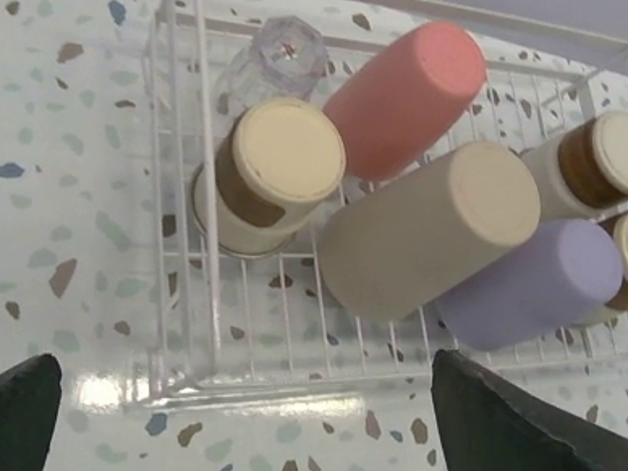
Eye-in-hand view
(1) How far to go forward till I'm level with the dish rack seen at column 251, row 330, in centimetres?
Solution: About 17.8 centimetres along the axis.
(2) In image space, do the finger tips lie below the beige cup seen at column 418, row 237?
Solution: Yes.
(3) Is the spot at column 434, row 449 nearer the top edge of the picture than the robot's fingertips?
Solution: No.
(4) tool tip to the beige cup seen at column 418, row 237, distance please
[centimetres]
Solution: About 21.6 centimetres.
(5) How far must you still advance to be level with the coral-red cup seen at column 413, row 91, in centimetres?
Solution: Roughly 24.6 centimetres.
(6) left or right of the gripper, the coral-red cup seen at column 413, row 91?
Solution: Hmm, right.
